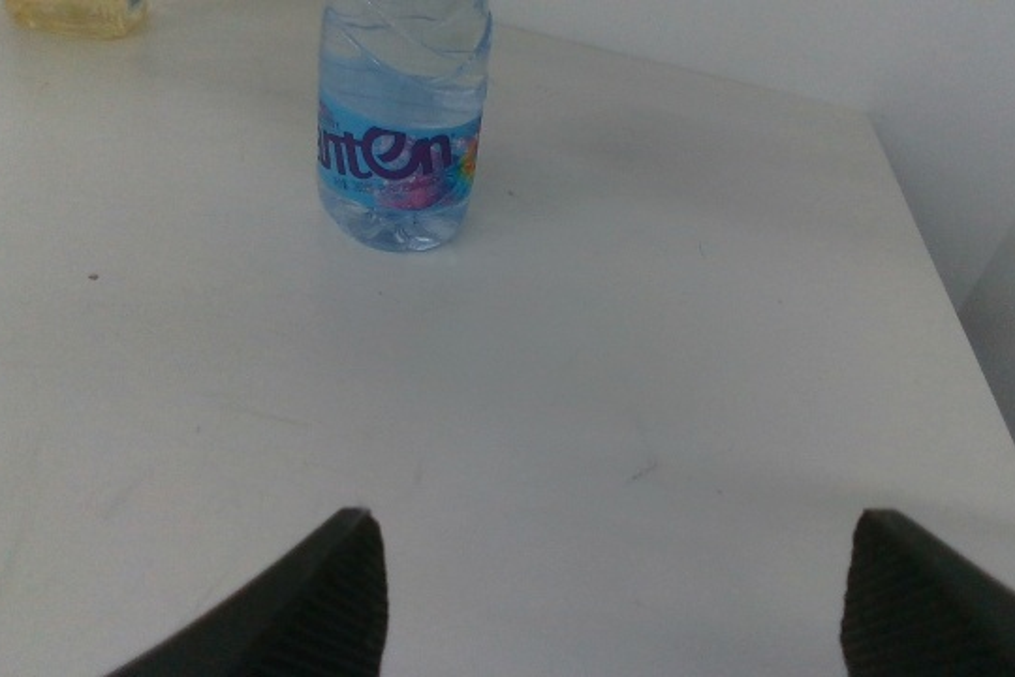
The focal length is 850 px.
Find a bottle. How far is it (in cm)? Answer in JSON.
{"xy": [403, 57], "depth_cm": 32.1}
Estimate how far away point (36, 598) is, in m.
0.225
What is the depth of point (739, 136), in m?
0.533
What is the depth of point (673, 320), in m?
0.377
